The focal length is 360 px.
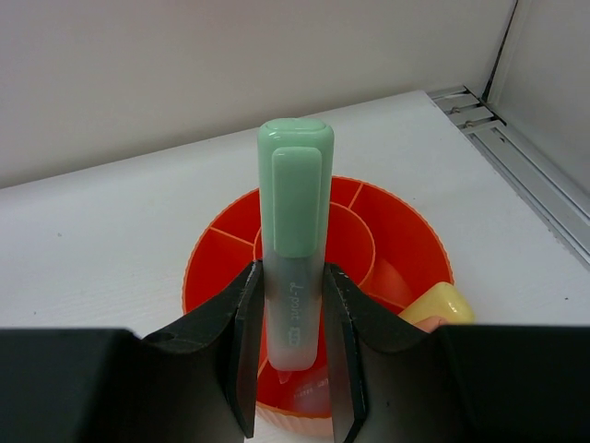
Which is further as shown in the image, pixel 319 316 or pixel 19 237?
pixel 19 237

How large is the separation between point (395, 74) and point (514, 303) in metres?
0.295

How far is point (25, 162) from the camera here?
391mm

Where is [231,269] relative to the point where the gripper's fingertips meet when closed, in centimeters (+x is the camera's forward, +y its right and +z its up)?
(9.0, -4.0, -1.1)

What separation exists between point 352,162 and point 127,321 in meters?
0.260

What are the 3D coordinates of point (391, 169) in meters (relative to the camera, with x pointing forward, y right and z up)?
(0.375, 0.103, 0.052)

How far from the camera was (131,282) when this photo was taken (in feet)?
1.030

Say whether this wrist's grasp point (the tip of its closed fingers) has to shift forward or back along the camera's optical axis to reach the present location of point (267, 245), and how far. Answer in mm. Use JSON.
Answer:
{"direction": "back", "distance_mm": 18}

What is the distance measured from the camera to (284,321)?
147 millimetres

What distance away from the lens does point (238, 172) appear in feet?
1.272

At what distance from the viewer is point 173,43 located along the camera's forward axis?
0.343m

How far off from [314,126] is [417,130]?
337 mm

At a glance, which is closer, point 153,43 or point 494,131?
point 153,43

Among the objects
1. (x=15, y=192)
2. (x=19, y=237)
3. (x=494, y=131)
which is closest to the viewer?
(x=19, y=237)

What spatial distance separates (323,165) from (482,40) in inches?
17.37

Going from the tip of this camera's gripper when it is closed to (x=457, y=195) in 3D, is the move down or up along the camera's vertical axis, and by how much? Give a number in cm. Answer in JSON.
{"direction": "up", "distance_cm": 4.5}

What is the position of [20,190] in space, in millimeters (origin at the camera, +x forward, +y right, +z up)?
(395, -298, 32)

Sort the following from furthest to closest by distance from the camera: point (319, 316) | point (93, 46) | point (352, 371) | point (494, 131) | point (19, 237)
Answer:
point (494, 131), point (19, 237), point (93, 46), point (319, 316), point (352, 371)

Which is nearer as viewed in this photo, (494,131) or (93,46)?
(93,46)

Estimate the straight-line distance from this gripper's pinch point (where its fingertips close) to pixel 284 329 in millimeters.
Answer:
25

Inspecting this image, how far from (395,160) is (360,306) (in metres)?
0.315

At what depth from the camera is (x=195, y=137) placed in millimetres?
429

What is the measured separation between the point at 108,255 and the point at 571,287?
0.394 meters

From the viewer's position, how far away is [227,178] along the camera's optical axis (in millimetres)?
383

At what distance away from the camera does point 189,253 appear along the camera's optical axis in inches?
12.92

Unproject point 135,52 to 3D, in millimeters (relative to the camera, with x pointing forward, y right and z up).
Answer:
(338, -147, 158)

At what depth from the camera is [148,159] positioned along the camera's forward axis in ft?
1.349
